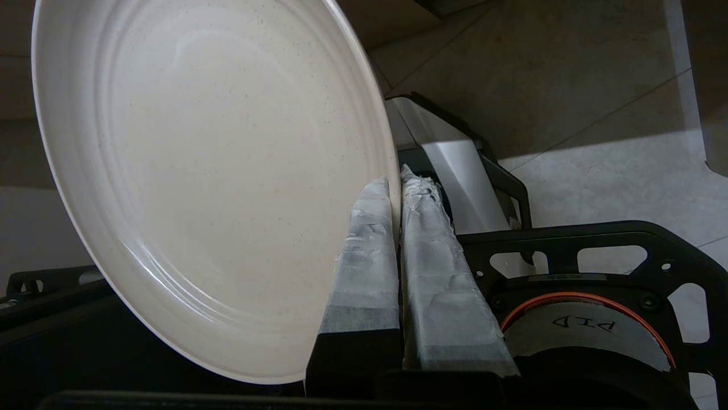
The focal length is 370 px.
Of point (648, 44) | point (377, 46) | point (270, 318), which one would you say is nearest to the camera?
point (270, 318)

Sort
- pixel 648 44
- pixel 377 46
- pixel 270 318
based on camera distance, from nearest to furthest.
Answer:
1. pixel 270 318
2. pixel 648 44
3. pixel 377 46

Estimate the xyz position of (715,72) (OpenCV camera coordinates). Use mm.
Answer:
(588, -224, 602)

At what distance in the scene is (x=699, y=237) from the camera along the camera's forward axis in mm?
785

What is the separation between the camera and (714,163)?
67.7cm

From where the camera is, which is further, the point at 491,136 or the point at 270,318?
the point at 491,136

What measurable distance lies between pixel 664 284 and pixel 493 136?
2.466 feet

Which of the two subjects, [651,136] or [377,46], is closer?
[651,136]

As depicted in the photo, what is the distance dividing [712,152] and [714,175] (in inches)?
3.88

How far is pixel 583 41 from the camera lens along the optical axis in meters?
0.77

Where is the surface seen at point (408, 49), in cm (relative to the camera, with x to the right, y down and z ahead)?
(10.5, -39.6, 91.9)

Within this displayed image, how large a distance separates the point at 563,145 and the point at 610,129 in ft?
0.32

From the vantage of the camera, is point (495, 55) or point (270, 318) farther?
point (495, 55)

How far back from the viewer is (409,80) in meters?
0.94

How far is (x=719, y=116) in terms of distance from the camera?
62.2 centimetres

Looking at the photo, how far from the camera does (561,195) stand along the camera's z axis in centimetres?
87.6

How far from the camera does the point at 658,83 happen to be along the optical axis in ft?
2.41

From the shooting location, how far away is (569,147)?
2.748 ft

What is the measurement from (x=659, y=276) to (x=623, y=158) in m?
0.74

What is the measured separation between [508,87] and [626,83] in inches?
9.26

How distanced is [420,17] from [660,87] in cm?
51.4

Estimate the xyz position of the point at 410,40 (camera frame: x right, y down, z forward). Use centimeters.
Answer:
(11.1, -41.4, 90.7)

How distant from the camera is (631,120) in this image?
77.3 cm
